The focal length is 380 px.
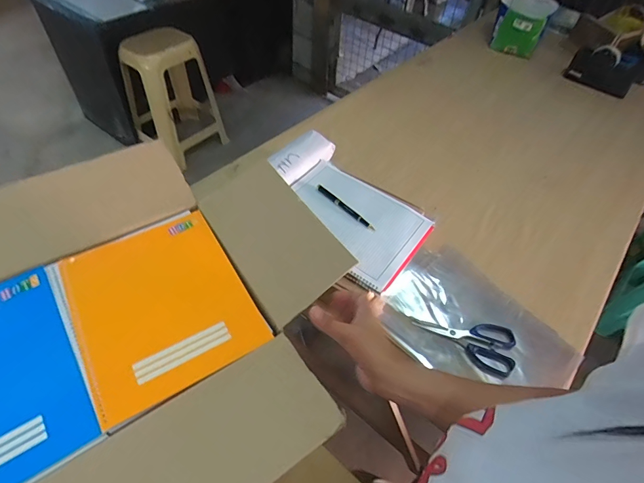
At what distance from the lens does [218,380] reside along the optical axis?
0.464 meters

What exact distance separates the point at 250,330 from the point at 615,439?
0.385 m

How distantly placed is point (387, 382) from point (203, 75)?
250.7cm

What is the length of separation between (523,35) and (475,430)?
2158mm

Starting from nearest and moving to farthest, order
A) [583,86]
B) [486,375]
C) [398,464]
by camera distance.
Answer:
[486,375] < [398,464] < [583,86]

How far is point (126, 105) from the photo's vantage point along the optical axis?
239.9 cm

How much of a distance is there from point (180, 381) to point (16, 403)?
0.178 meters

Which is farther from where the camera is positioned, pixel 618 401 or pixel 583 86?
pixel 583 86

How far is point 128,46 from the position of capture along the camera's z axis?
7.127ft

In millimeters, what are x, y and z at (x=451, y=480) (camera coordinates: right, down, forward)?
(87, 161, 257)

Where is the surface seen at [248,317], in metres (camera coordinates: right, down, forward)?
(-0.098, 0.101, 0.511)

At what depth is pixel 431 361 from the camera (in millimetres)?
682

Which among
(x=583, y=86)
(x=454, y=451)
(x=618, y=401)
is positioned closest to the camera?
(x=618, y=401)

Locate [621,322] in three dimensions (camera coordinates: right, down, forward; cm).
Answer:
(157.9, 42.7, 201.0)

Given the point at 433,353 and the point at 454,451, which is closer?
the point at 454,451

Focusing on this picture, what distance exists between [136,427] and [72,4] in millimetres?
2410

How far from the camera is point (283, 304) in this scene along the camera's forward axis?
1.688 ft

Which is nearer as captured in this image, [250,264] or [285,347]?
[285,347]

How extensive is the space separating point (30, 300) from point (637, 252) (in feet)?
9.299

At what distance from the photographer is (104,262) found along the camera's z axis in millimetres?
555

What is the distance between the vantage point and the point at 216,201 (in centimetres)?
63.5

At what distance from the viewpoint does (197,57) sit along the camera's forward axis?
2286 millimetres

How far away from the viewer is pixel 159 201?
2.026 feet
